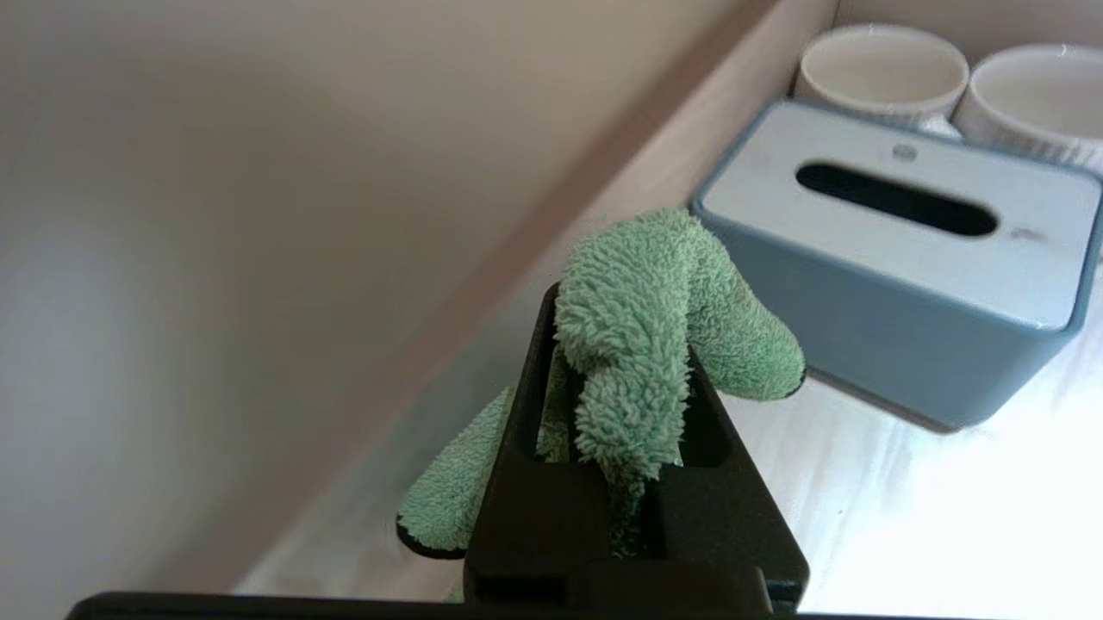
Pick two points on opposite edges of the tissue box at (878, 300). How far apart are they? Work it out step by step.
Physical size ≈ 13.7 cm
Opposite edges: (856, 389), (919, 135)
Size in pixels = √((919 − 856)² + (389 − 135)²) = 262 px
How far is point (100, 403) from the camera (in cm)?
10.1
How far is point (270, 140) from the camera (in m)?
0.107
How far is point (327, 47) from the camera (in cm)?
11.0
